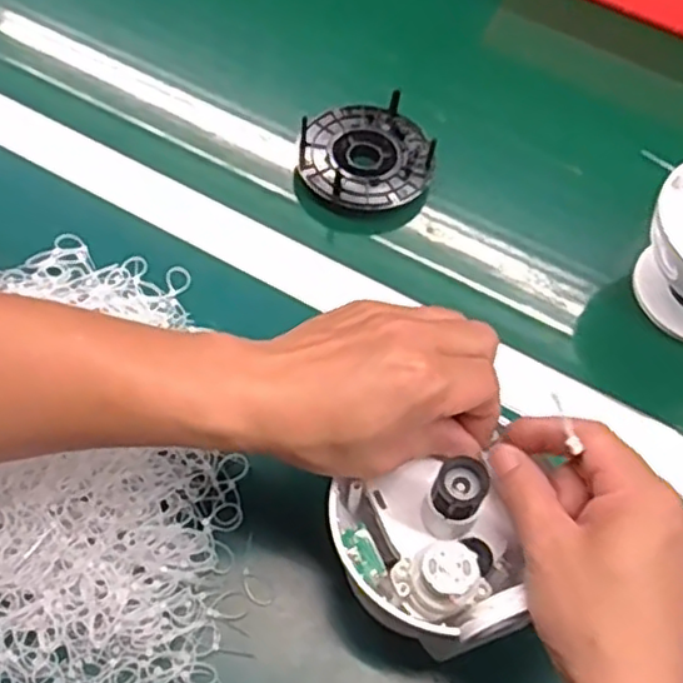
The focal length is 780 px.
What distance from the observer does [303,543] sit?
0.452m

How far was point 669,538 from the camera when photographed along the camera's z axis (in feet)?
1.047

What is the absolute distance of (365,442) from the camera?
1.164 ft

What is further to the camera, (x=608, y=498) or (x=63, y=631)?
(x=63, y=631)

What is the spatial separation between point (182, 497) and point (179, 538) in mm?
24

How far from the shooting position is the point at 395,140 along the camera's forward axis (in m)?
0.598

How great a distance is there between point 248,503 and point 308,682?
10.5cm

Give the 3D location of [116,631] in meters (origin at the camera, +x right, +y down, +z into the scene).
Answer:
(-0.119, 0.153, 0.403)

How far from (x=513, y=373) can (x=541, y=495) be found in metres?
0.167

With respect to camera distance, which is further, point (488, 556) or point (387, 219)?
point (387, 219)

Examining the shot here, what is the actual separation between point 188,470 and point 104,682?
0.395ft

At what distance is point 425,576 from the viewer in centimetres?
34.9

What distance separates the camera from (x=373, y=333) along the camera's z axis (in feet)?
1.194

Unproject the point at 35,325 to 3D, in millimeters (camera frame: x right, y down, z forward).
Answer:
(-136, -7, 341)

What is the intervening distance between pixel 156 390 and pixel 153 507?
0.377 ft

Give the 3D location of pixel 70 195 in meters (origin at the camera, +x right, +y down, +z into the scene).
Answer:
(-0.194, -0.104, 0.555)

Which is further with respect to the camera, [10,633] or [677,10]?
[677,10]

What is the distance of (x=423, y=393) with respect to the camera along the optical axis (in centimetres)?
34.7

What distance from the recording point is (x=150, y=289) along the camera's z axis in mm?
522

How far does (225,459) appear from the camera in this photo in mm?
464

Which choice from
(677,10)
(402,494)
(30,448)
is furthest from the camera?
(677,10)

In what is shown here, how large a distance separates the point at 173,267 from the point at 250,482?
0.542 feet

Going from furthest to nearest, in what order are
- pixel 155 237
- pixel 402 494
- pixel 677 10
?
1. pixel 677 10
2. pixel 155 237
3. pixel 402 494
